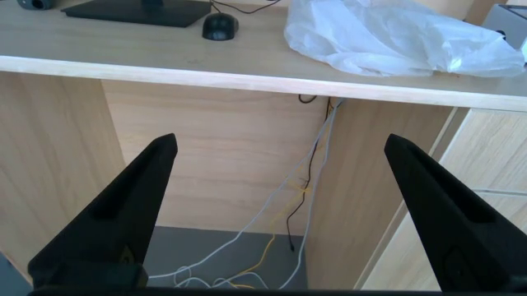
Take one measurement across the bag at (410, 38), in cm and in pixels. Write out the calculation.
Actual size ≈ 24.7 cm
Endpoints: (285, 37), (503, 39)
Apparent size = √((503 - 285)² + (39 - 37)²) = 218 px
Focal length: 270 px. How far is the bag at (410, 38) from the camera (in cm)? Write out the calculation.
Distance = focal length × actual size / apparent size = 270 × 24.7 / 218 = 30.6 cm
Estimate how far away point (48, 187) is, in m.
0.674
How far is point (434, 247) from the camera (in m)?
0.093
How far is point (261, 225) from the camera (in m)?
1.192
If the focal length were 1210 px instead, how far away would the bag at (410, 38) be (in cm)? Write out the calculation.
Distance = focal length × actual size / apparent size = 1210 × 24.7 / 218 = 137.1 cm
